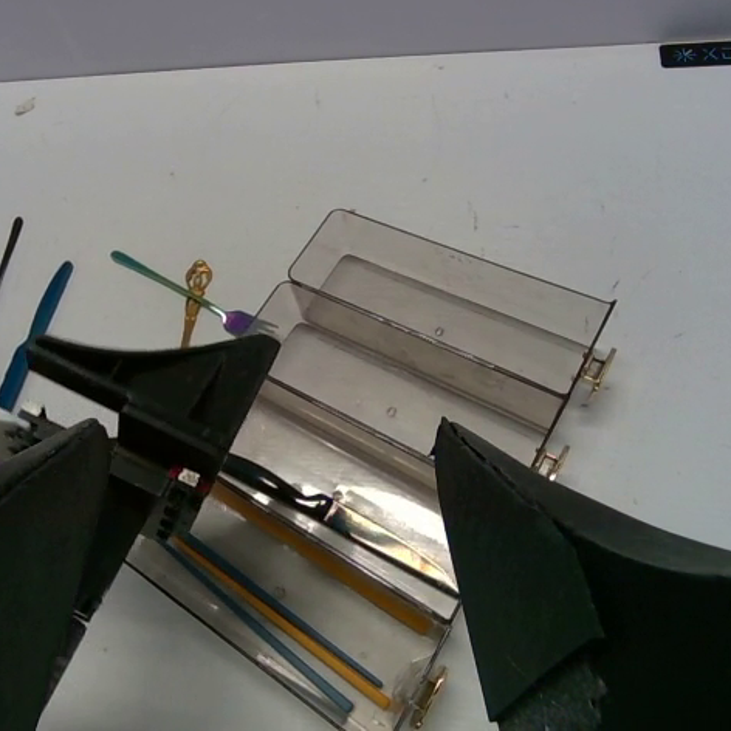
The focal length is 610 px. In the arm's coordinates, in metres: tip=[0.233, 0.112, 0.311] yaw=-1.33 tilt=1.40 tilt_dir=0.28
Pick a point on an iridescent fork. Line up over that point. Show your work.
Iridescent fork: pixel (239, 321)
Spot straight below the gripper: (384, 608)
Offset right in the image ≈ -0.112 m
Offset up in the image ≈ 0.240 m
Image right, in the arm's axes = (cos(yaw), sin(yaw)) = (cos(-1.33), sin(-1.33)) = (0.238, -0.971)
Image up, in the arm's axes = (-sin(yaw), cos(yaw)) = (0.971, 0.238)
Move = offset right × image right + offset up × image up = -0.112 × (0.238, -0.971) + 0.240 × (0.971, 0.238) = (0.206, 0.166) m
Target = tip + move = (0.233, 0.112) + (0.206, 0.166) = (0.439, 0.278) m
Distance to move = √(0.206² + 0.166²) = 0.265 m
Lined up already (within 0.02 m)? 0.265 ≥ 0.02, so no
